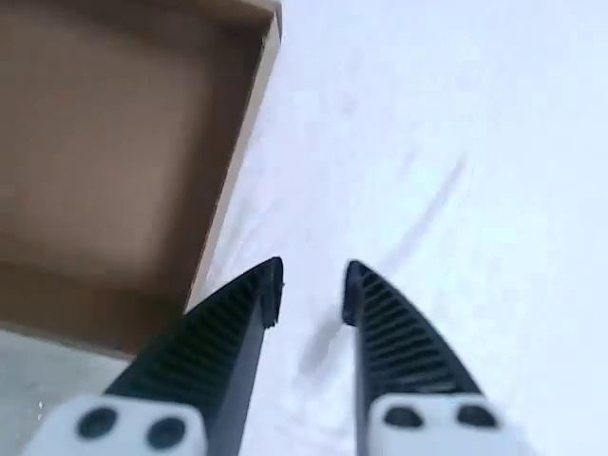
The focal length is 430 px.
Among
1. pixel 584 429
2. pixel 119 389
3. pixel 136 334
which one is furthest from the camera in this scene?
pixel 584 429

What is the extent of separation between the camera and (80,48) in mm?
197

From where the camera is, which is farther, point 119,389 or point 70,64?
point 70,64

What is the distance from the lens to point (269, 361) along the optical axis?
225 millimetres

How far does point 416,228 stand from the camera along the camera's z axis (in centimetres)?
21.9

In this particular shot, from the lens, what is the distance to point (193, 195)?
0.683 ft

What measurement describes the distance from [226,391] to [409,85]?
172 millimetres

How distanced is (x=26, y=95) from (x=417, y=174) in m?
0.19

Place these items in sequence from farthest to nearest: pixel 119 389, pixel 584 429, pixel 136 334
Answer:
1. pixel 584 429
2. pixel 136 334
3. pixel 119 389

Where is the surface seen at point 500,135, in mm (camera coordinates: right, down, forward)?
(94, -46, 214)

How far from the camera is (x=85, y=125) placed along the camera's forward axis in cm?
20.3

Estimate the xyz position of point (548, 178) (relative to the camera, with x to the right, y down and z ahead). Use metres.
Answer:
(0.120, -0.026, 0.219)

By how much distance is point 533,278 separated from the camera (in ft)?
0.74

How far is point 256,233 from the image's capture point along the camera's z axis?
21.4 centimetres

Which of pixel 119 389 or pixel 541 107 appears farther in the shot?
pixel 541 107

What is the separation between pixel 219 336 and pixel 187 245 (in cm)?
11.6

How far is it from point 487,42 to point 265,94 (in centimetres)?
11.1

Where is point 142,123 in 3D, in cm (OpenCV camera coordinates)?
(-8.0, -5.0, 20.4)

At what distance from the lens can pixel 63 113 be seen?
20.2 centimetres

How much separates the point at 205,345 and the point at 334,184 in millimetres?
130

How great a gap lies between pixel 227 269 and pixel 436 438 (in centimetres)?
16.0

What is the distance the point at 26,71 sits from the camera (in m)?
0.20

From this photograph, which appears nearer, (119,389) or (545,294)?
(119,389)
